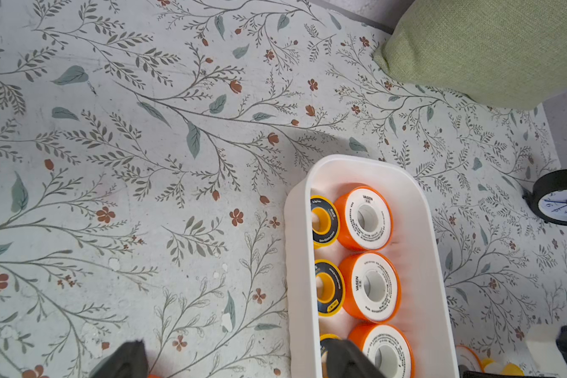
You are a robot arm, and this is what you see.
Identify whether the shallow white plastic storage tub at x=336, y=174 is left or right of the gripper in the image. Right
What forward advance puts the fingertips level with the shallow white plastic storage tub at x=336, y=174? 230 mm
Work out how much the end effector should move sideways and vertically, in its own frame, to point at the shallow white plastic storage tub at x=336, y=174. Right: 102 mm and down: 35 mm
